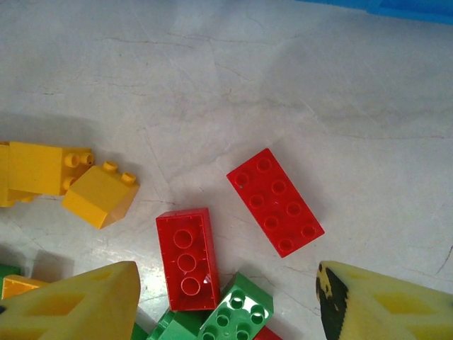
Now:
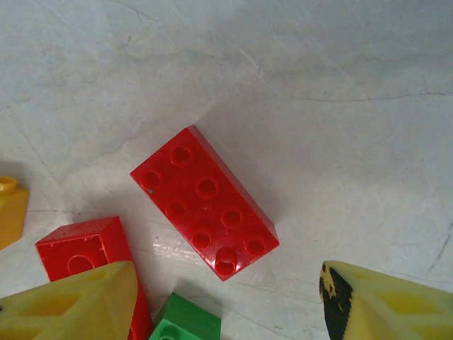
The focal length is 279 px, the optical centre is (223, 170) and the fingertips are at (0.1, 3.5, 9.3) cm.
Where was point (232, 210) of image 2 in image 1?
[294, 204]
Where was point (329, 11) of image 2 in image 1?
[363, 81]
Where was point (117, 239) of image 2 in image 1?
[207, 223]
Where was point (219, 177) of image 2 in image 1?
[287, 181]
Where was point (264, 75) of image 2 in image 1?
[318, 118]
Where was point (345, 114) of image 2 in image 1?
[373, 147]
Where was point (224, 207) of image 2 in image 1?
[288, 201]
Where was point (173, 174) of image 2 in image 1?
[256, 177]
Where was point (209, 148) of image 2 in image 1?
[279, 163]
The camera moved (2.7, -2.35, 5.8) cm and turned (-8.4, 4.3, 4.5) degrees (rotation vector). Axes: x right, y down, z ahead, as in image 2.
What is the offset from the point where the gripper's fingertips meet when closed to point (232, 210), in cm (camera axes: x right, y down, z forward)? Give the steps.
In image 1: (294, 204)
Lens distortion: small
Corrected for the turn = (294, 204) rotated by (8.4, -4.3, -4.5) degrees = (273, 158)
Shift in y = 158 − 210 = -52 px
Pixels from centre = 158 − 170 = -12 px
Depth = (focal length × move down − pixels from centre × move ahead) ÷ shift = (279 × (-2.35) − (-12) × 5.8) ÷ (-52) = (-655.65 − (-69.6)) ÷ (-52) = -586.05 ÷ (-52) = 11.3 cm
Right of the camera = (x − centre x) × depth ÷ focal length = (232 − 223) × 11.3 ÷ 279 = 0.4 cm
Down from the camera = (y − centre y) × depth ÷ focal length = (210 − 170) × 11.3 ÷ 279 = 1.6 cm
Offset = (right, down, depth) − fingertips = (0.4, 1.6, 11.3) − (0.1, 3.5, 9.3) = (0.3, -1.9, 2.0) cm
If I closed now, would that point be between the fingertips? no
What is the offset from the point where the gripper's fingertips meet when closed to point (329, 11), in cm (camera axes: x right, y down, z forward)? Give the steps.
In image 1: (363, 81)
Lens distortion: small
Corrected for the turn = (363, 81) rotated by (8.4, -4.3, -4.5) degrees = (336, 27)
Shift in y = 27 − 11 = 16 px
Pixels from centre = 27 − 170 = -143 px
Depth = (focal length × move down − pixels from centre × move ahead) ÷ shift = (279 × (-2.35) − (-143) × 5.8) ÷ 16 = (-655.65 − (-829.4)) ÷ 16 = 173.75 ÷ 16 = 10.9 cm
Right of the camera = (x − centre x) × depth ÷ focal length = (329 − 223) × 10.9 ÷ 279 = 4.1 cm
Down from the camera = (y − centre y) × depth ÷ focal length = (11 − 170) × 10.9 ÷ 279 = -6.2 cm
Offset = (right, down, depth) − fingertips = (4.1, -6.2, 10.9) − (0.1, 3.5, 9.3) = (4.0, -9.7, 1.6) cm
If I closed now, would that point be between the fingertips? no
